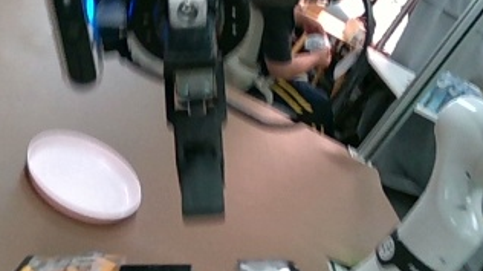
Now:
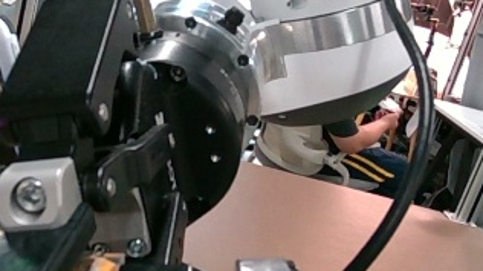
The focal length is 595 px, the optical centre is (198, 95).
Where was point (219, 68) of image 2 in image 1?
moved
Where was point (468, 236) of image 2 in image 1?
[363, 173]
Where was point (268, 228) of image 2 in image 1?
hidden
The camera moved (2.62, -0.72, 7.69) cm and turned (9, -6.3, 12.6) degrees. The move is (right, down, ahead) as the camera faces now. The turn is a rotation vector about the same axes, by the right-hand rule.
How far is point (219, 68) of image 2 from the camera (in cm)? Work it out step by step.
In image 1: it moved, so can't triangulate
Depth by eye ≈ 28.9 cm
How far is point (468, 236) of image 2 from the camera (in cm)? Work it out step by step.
In image 1: (363, 173)
Lens distortion: small
Without the rotation = (363, 173) rotated by (-9, 6.3, -12.6) degrees = (467, 227)
Disparity in y = 227 − 236 = -9 px, too small to triangulate
Depth by eye ≈ 143.6 cm
